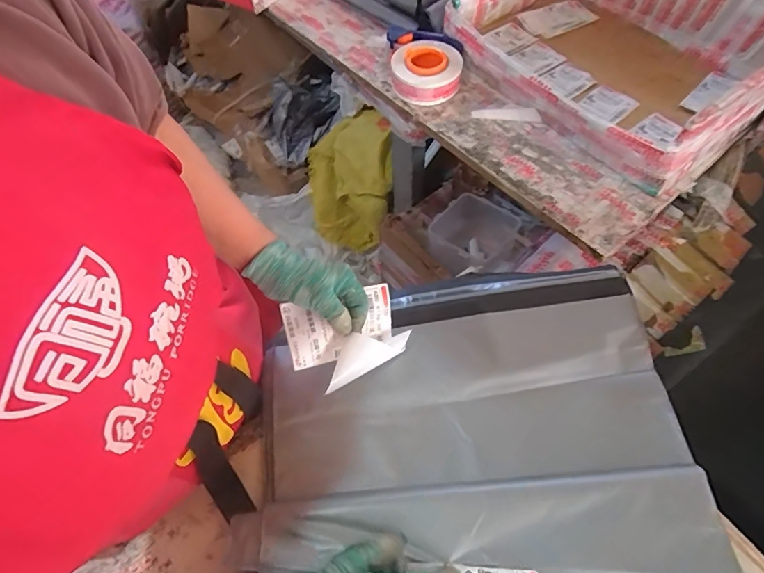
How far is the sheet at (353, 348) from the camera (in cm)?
50.7
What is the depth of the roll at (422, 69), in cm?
83.8
